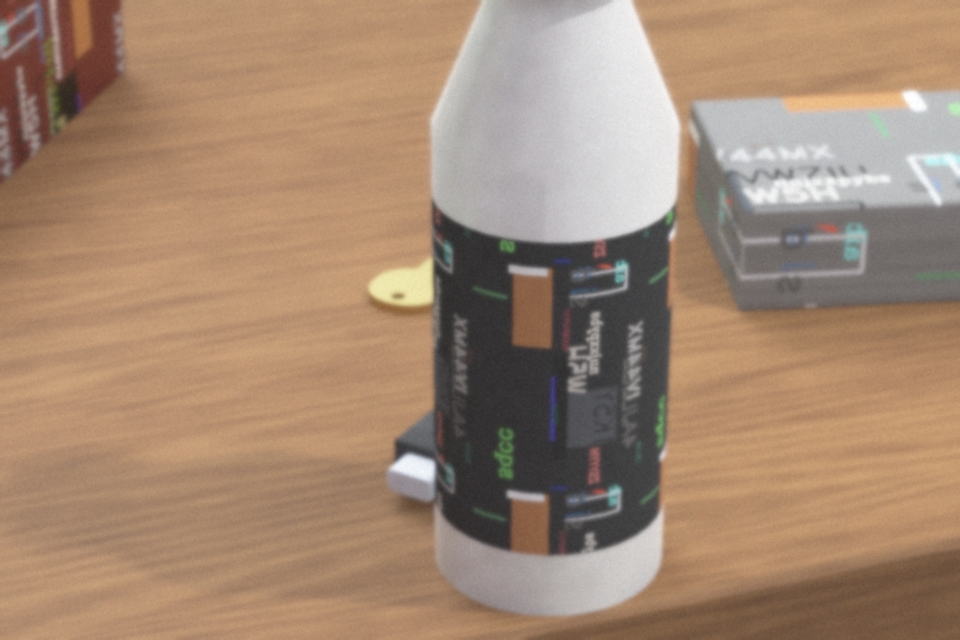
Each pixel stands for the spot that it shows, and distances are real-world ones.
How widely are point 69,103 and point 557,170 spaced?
31.5cm

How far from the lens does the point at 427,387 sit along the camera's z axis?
1.910 feet

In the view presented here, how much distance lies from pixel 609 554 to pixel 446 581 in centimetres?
3.8

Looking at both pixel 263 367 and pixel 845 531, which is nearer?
pixel 845 531

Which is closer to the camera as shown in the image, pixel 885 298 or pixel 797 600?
pixel 797 600

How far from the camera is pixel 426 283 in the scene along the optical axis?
0.626m

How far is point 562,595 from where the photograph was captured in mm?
493

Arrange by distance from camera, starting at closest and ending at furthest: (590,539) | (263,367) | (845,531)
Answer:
1. (590,539)
2. (845,531)
3. (263,367)

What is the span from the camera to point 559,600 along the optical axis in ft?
1.618

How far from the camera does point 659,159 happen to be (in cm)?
45.8

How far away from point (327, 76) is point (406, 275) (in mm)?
154

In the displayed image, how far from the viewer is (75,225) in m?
0.665

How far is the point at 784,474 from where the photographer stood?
54.6 centimetres

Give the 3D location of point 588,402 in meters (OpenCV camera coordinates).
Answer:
(0.022, 0.016, 0.472)

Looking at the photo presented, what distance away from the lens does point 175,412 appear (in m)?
0.571

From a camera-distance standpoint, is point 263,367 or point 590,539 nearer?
point 590,539

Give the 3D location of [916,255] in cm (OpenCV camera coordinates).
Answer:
(11.3, -1.7, 61.5)

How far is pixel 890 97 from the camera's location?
0.672 m

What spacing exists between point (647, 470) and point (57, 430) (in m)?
0.154

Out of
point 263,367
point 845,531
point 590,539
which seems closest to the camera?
point 590,539

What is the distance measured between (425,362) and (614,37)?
0.532 ft

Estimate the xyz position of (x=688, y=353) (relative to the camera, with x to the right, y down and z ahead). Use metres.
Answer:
(0.053, 0.008, 0.598)

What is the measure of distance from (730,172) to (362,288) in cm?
10.2
